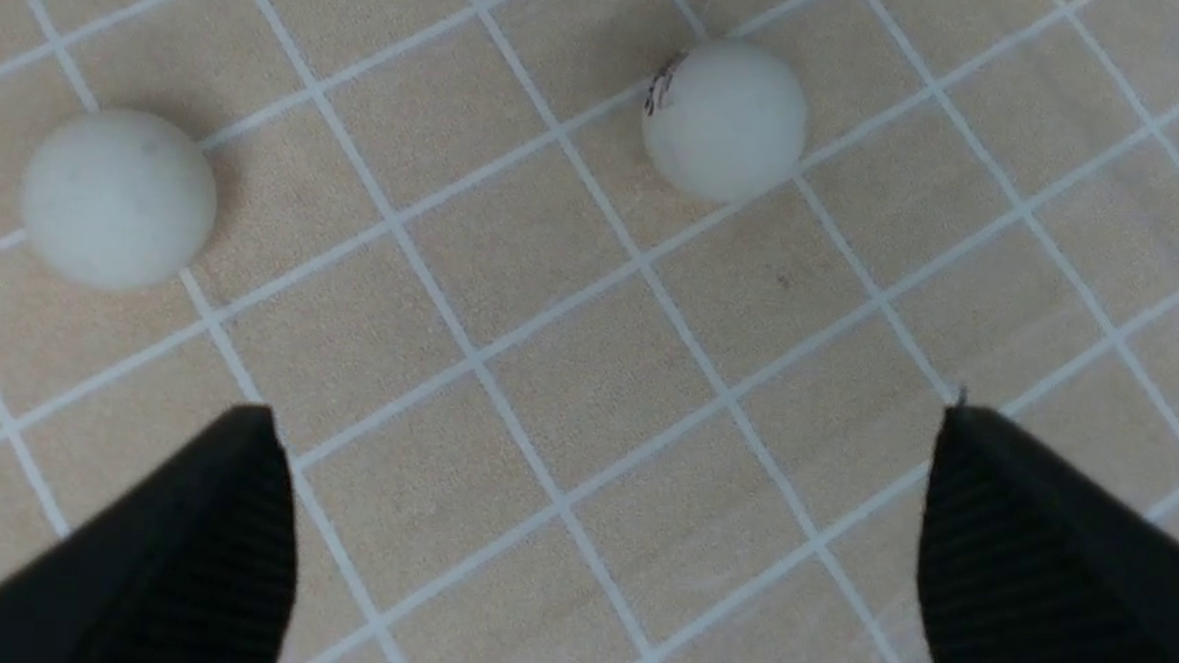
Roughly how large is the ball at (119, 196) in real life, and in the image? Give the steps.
Physical size: about 3.8 cm
Opposite edges: (119, 111), (119, 289)
Apparent size = 289 - 111 = 178 px
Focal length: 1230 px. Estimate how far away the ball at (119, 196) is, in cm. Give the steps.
Distance = focal length * physical size / apparent size = 1230 * 3.8 / 178 = 26.3 cm
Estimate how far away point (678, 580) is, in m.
0.283
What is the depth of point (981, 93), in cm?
33.2
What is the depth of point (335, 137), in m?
0.303
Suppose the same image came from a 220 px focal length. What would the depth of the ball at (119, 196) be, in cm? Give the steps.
Distance = focal length * physical size / apparent size = 220 * 3.8 / 178 = 4.7 cm
